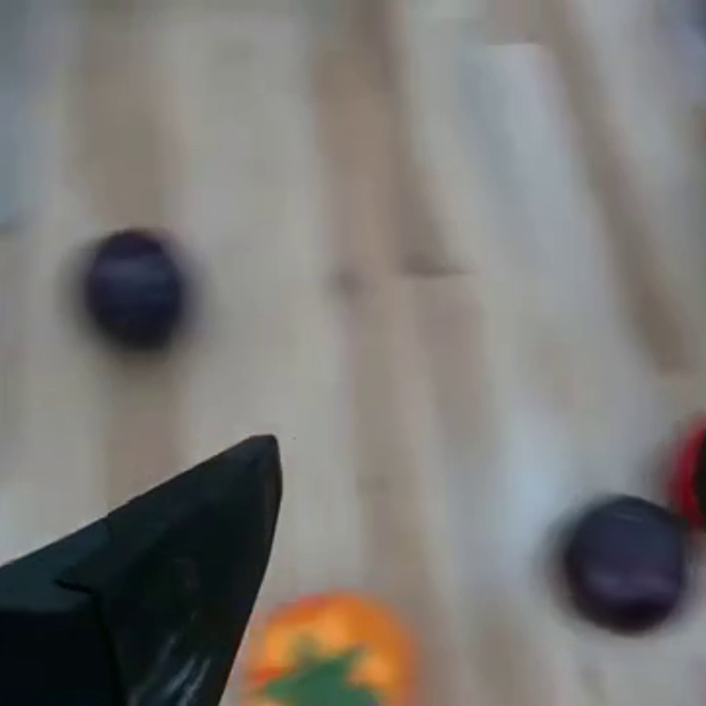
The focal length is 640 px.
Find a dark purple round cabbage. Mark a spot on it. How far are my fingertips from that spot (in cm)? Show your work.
Where the fingertips would meet: at (491, 465), depth ≈ 10.9 cm
Dark purple round cabbage: at (624, 542), depth ≈ 28.7 cm
Forward = object depth - fingertip depth = 28.7 - 10.9 = 17.8 cm
Right of the fingertips ≈ 7.7 cm
Down from the fingertips ≈ 6.5 cm
Total distance = sqrt(forward^2 + right^2 + down^2) = sqrt(17.8^2 + 7.7^2 + 6.5^2) = 20.5 cm
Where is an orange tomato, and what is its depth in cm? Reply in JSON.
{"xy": [328, 648], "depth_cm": 25.6}
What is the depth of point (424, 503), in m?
0.338
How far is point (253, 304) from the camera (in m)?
0.375
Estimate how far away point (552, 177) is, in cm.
42.4
